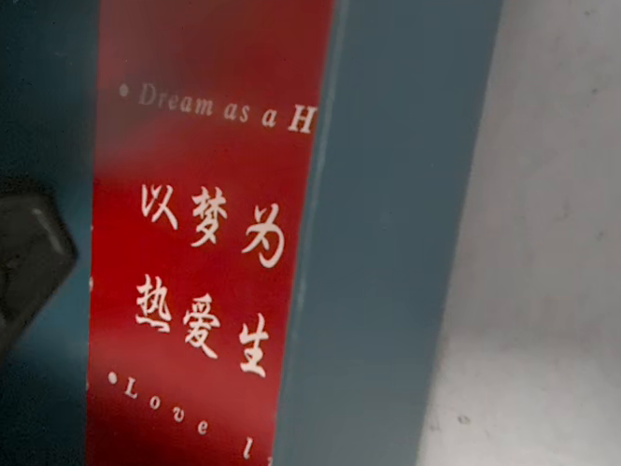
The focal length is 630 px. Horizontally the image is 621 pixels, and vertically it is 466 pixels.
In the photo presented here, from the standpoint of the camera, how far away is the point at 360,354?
9.2 centimetres

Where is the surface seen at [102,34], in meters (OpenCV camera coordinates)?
(-0.054, -0.048, 0.159)

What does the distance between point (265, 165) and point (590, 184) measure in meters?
0.07

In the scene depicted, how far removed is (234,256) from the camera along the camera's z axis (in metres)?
0.15

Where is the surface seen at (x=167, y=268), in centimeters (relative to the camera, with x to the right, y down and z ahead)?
(-3.7, 0.8, 15.7)

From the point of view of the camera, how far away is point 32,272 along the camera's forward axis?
11.2 cm

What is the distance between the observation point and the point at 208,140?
0.15m

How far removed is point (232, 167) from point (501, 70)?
6.1cm

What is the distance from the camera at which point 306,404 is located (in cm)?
8.2

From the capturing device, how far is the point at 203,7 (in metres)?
0.14

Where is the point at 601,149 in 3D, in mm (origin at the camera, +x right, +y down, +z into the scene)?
(51, -14, 112)

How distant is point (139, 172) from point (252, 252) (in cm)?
3.8

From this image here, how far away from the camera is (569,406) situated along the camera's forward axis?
0.12 metres

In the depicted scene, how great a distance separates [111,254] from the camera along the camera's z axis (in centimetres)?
16.6

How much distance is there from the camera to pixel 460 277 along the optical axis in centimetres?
12.7
